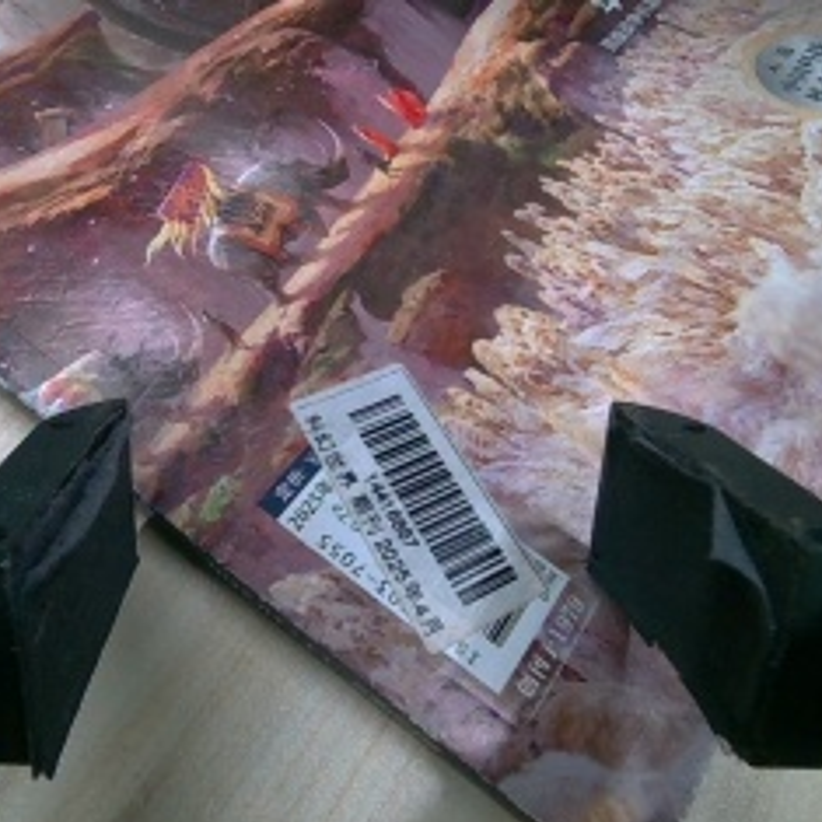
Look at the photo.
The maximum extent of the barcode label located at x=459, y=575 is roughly 0.041 m.
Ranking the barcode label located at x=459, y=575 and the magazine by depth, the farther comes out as the magazine.
